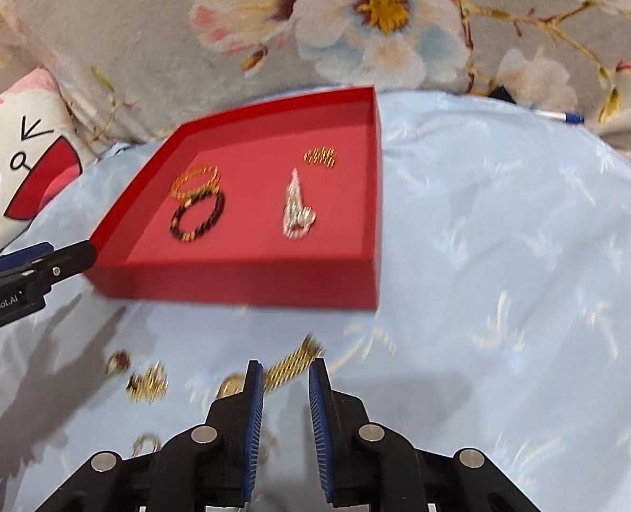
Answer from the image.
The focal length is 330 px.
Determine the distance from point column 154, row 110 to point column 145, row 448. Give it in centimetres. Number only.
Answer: 55.4
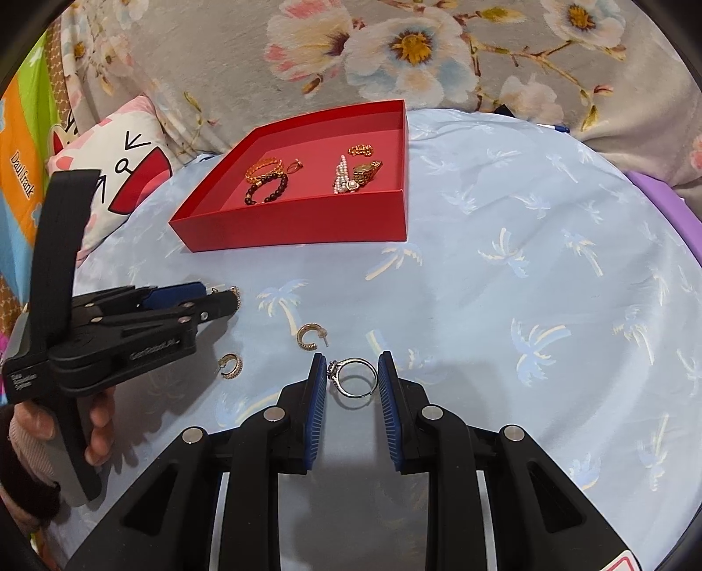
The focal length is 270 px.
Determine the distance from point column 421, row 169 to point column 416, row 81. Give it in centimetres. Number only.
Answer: 23.1
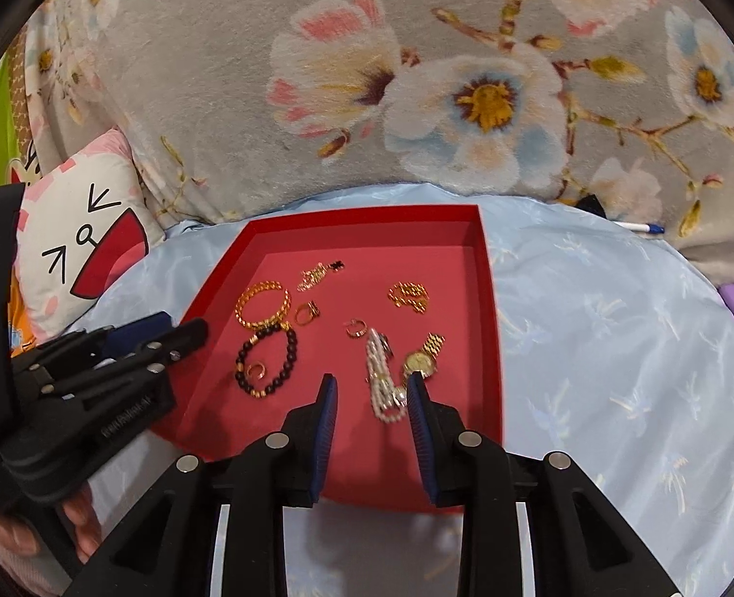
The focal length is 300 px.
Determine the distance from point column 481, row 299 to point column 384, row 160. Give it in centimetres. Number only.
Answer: 23.8
